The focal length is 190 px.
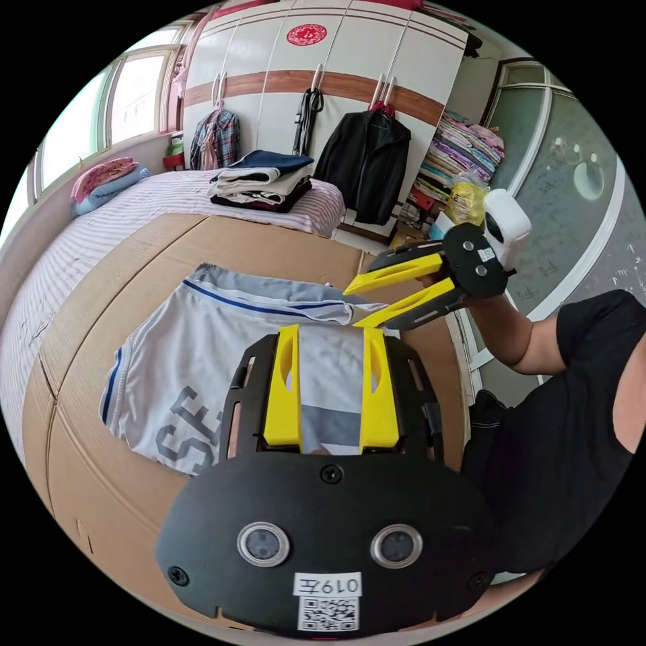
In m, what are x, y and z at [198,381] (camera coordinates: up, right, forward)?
(-0.097, -0.226, 0.283)

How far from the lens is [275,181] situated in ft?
2.143

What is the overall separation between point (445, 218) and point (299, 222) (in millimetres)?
2117

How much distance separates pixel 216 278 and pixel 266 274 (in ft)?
0.442

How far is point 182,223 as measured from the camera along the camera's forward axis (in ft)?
1.956

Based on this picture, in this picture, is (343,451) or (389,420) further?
(343,451)

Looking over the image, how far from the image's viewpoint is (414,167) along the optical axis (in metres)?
1.534

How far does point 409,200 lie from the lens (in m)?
2.041

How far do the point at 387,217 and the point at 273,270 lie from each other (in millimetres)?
1958

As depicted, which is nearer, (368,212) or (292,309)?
(292,309)

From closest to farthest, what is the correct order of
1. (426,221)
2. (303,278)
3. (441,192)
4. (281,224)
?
(303,278) < (281,224) < (441,192) < (426,221)

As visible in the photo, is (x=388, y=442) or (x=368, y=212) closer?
(x=388, y=442)

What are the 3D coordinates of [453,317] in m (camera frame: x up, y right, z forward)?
(0.110, 1.495, 1.921)

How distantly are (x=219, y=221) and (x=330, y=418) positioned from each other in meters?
0.795

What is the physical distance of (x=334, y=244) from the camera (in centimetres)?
62.3

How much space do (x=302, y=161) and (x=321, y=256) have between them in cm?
68.5

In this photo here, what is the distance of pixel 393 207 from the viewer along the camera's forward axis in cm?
192.8

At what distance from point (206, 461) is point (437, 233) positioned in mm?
2790

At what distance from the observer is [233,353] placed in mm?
322

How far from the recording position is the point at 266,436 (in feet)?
0.205

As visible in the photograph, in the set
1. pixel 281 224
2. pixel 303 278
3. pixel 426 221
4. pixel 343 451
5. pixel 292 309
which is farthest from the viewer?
pixel 426 221

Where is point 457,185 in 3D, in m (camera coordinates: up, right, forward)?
(1.585, 1.474, 1.454)

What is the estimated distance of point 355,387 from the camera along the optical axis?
34.0cm
